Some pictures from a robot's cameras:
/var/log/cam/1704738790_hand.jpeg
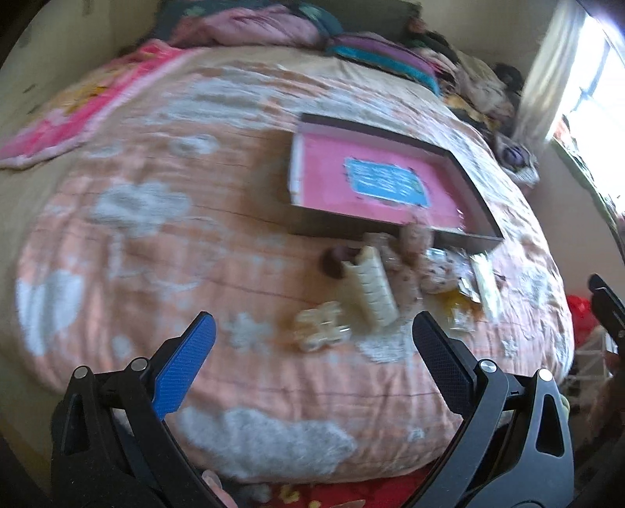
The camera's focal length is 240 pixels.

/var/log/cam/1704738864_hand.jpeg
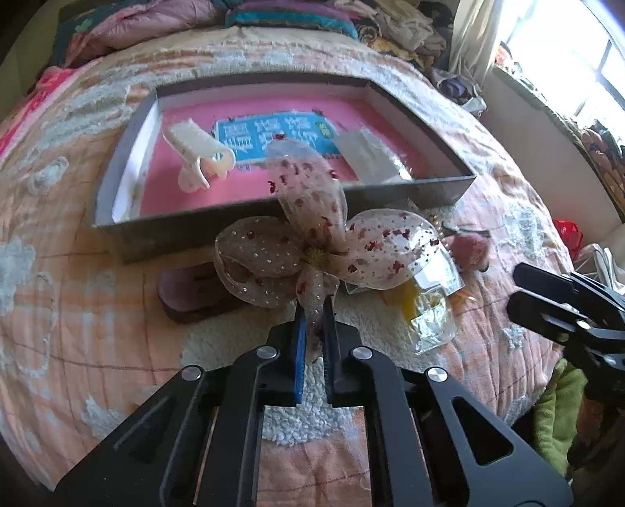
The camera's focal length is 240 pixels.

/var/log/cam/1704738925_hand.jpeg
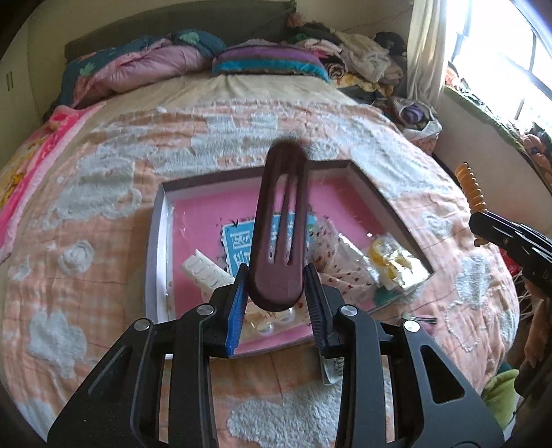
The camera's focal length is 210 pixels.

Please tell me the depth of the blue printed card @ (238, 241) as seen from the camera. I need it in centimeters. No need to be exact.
25cm
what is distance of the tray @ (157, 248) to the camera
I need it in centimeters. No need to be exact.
21cm
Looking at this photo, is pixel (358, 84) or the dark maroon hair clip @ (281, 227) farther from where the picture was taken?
pixel (358, 84)
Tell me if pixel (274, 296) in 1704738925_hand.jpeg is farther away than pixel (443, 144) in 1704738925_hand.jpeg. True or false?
false
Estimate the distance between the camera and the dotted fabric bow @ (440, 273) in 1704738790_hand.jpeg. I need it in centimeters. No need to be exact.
22cm
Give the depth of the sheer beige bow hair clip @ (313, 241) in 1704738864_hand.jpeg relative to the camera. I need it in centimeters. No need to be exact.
11cm
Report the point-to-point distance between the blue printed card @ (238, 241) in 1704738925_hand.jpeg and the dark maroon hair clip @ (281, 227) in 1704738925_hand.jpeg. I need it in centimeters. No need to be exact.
14cm
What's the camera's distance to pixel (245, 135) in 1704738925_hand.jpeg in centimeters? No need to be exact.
42cm
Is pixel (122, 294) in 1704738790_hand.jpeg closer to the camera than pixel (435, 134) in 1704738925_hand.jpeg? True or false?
true
